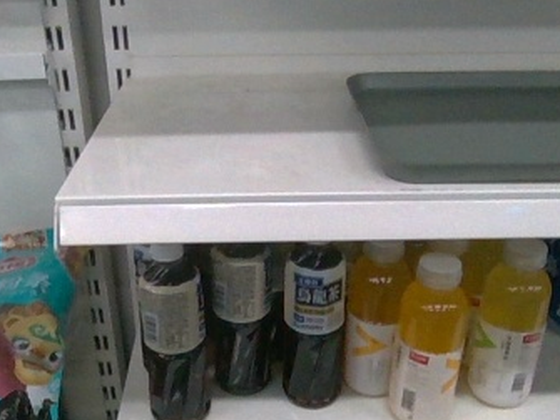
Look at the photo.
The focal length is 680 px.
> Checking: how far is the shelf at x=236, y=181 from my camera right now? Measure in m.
Depth: 0.523m.
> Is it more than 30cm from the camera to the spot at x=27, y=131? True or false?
true
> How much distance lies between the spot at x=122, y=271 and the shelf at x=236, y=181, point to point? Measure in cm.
It comes to 42.1cm.
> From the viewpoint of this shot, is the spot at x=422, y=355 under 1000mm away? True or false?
true
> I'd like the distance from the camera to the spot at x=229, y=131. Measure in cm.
Looks like 62.6cm.
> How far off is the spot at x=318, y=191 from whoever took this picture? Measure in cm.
Close to 50.2cm.
